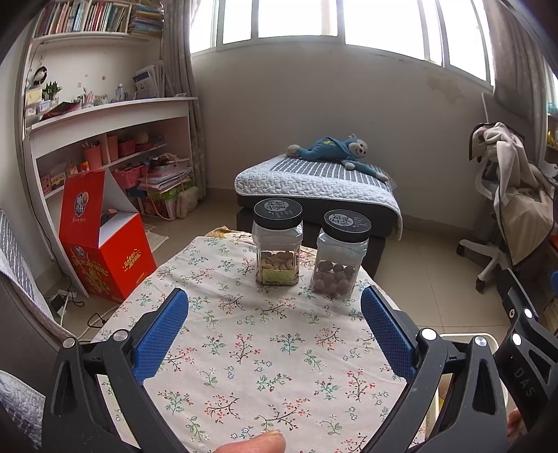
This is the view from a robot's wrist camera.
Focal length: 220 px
Prompt: Check whether the distance from the camera to the spot at (336, 409) exceeds 40 cm. Yes or no?
Response: No

Prompt: how about the spot at (179, 238), is it farther than 300 cm from the camera
Yes or no?
Response: No

Prompt: I'd like to know which is nearer the camera: the spot at (249, 344) or the spot at (210, 212). Tell me briefly.
Response: The spot at (249, 344) is the nearer one.

